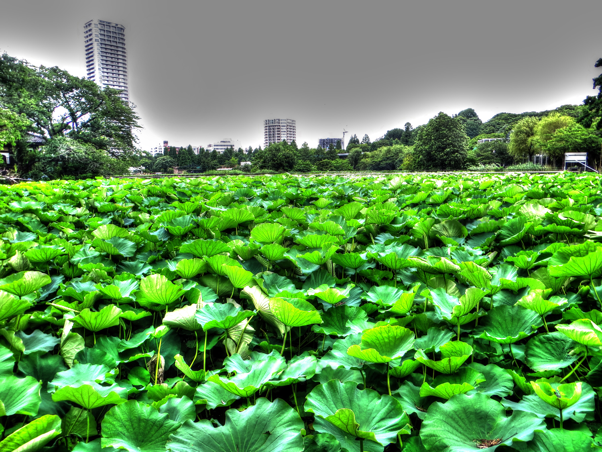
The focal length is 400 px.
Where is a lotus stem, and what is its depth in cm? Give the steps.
Position in the image: (157, 361)
Edge pixels: (155, 384), (160, 337)
Size in pixels = √((160 − 155)² + (384 − 337)²) = 47 px
Physical size ≈ 24.1 cm
Depth = focal length × physical size ÷ size in pixels = 400 × 24.1 ÷ 47 = 205.1 cm
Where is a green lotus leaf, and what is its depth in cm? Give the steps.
Position in the image: (358, 412)
Edge pixels: (309, 394), (409, 430)
Size in pixels = √((409 − 309)² + (430 − 394)²) = 106 px
Physical size ≈ 51.4 cm
Depth = focal length × physical size ÷ size in pixels = 400 × 51.4 ÷ 106 = 194.0 cm
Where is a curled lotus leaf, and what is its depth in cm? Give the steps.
Position in the image: (383, 344)
Edge pixels: (347, 353), (413, 336)
Size in pixels = √((413 − 347)² + (353 − 336)²) = 68 px
Physical size ≈ 34.0 cm
Depth = focal length × physical size ÷ size in pixels = 400 × 34.0 ÷ 68 = 200.0 cm
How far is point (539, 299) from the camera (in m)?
2.028
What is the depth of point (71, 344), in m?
2.053
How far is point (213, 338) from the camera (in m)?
2.118
